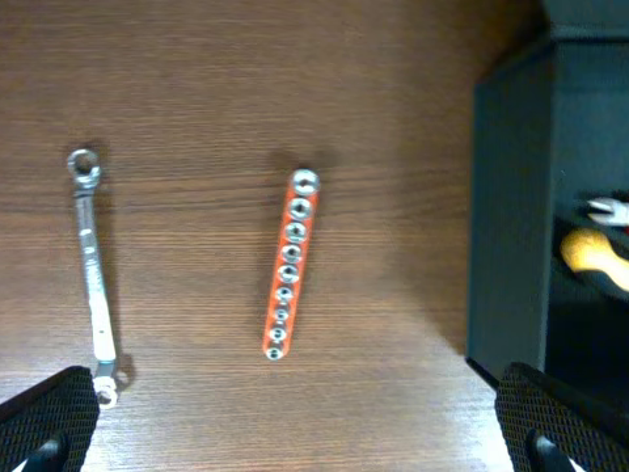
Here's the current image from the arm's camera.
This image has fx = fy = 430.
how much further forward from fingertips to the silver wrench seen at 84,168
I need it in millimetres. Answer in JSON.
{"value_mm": 192}
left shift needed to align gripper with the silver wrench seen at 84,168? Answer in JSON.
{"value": true}
